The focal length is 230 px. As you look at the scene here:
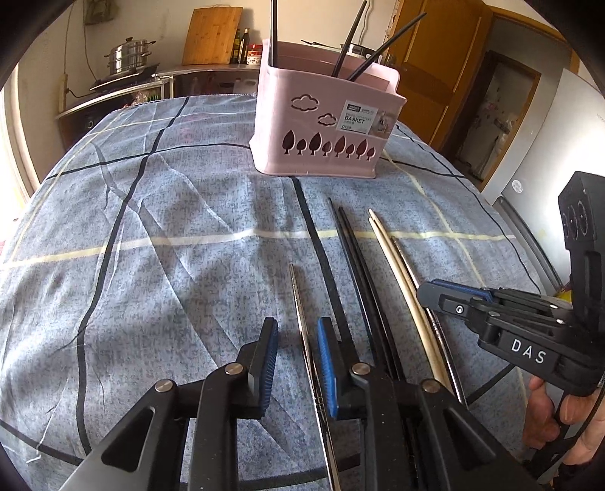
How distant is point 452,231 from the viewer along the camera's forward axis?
0.227 m

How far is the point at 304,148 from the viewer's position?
0.705 ft

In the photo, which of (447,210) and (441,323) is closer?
(441,323)

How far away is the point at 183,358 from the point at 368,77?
0.308m

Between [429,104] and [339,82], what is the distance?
164.9 cm

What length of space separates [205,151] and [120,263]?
0.164 m

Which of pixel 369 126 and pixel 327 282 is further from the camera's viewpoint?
pixel 369 126

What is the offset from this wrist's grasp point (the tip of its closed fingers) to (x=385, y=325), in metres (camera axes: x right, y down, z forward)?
(0.056, 0.005, 0.011)

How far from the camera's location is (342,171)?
245 mm

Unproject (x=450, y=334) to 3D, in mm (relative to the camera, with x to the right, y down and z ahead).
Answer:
(116, 54, 146)

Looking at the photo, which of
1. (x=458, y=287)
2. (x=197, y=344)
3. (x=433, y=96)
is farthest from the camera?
(x=433, y=96)

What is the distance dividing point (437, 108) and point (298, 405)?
1.903 meters

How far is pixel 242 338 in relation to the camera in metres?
0.120

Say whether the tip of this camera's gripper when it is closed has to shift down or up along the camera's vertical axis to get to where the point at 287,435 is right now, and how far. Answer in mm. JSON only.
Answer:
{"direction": "down", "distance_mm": 50}

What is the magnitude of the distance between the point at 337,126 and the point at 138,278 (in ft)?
0.708

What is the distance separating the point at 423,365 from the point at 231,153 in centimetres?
27.1

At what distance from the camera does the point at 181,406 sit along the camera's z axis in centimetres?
6.2

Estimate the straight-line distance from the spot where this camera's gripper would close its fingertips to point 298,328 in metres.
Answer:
0.002

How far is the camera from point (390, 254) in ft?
0.588

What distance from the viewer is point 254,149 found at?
0.241m

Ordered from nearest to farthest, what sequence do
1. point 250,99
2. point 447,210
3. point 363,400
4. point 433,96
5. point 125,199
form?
point 363,400, point 125,199, point 447,210, point 250,99, point 433,96

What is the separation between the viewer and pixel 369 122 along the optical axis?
200 mm

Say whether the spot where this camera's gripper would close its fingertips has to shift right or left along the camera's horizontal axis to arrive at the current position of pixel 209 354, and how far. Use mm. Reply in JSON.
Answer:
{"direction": "left", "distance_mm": 48}

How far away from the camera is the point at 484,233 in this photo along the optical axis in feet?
0.818

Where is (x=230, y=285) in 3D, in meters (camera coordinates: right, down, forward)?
(-0.043, 0.013, 0.137)

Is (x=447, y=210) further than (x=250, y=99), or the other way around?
(x=250, y=99)

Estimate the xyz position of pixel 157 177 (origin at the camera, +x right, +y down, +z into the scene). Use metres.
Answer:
(-0.140, -0.086, 0.187)
